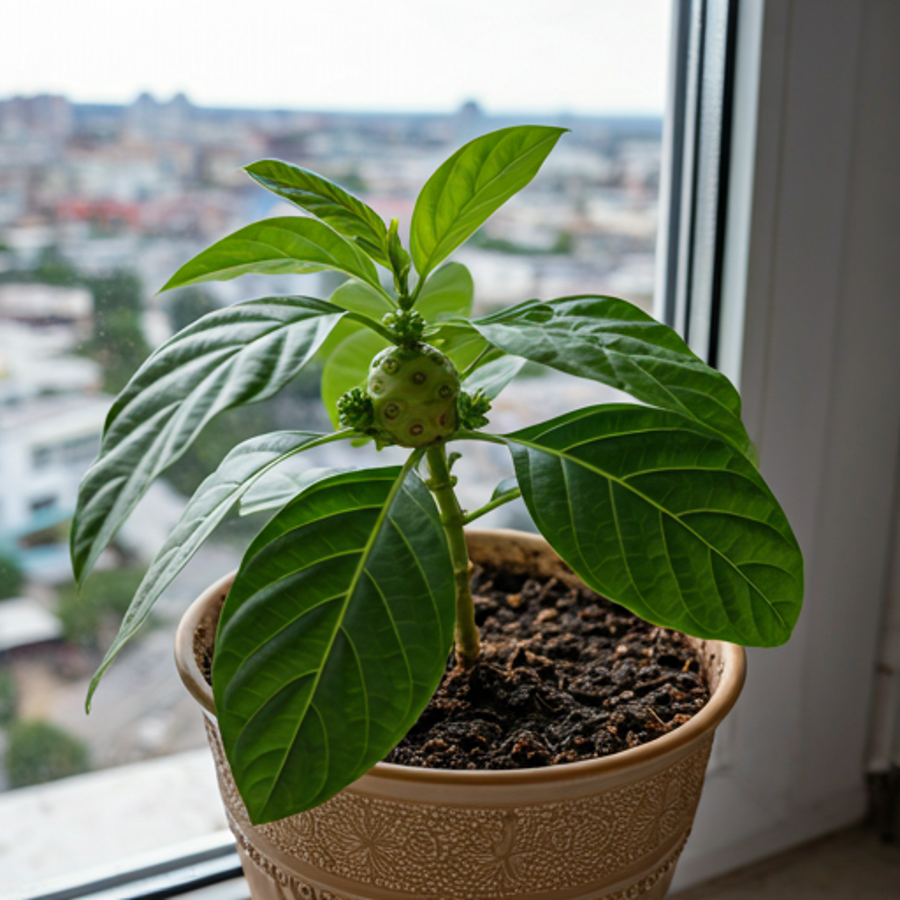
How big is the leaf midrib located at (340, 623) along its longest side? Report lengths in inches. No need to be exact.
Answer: 6
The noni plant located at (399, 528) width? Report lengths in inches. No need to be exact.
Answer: 10
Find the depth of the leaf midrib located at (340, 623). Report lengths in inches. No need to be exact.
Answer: 20
